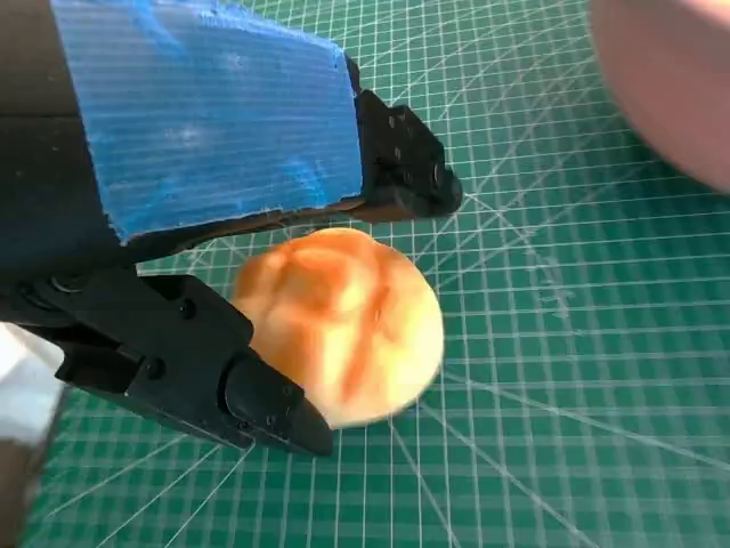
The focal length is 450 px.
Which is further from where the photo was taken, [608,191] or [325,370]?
[608,191]

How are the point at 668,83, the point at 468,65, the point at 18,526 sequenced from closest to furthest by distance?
the point at 668,83 < the point at 18,526 < the point at 468,65

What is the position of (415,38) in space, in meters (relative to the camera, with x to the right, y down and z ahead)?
(0.030, -0.138, 0.258)

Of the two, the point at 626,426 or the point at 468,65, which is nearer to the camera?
the point at 626,426

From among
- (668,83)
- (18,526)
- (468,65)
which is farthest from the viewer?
(468,65)

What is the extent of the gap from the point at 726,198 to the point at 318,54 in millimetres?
187

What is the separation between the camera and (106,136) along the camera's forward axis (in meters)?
0.052

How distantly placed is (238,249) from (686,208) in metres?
0.194

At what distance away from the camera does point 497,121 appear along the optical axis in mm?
219

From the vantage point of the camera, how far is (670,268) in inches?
6.73

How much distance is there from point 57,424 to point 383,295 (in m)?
0.157

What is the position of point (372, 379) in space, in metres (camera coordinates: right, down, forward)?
(0.003, 0.032, 0.138)

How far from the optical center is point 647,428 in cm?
14.9

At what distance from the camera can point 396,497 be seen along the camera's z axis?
0.154 meters

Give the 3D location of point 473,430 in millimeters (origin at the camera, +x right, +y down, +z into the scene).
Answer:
(39, 55, 159)

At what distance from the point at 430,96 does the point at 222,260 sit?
13.6 centimetres

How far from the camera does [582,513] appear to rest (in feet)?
0.466

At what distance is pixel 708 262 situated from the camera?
6.67 inches

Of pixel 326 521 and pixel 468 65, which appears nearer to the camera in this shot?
pixel 326 521

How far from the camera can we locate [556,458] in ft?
0.493

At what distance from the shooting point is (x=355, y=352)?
5.42 inches

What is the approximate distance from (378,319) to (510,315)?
62 mm
